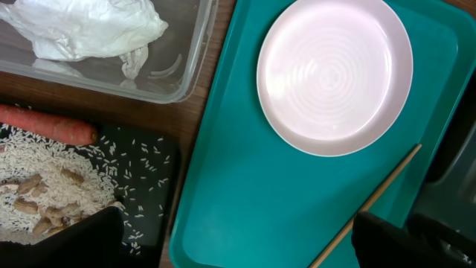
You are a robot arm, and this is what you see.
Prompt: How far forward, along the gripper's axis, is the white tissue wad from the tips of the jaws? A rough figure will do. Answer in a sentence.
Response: The approach depth from the fingertips to the white tissue wad is about 17 centimetres.

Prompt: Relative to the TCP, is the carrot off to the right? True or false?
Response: false

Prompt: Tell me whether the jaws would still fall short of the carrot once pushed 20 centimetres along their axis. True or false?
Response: false

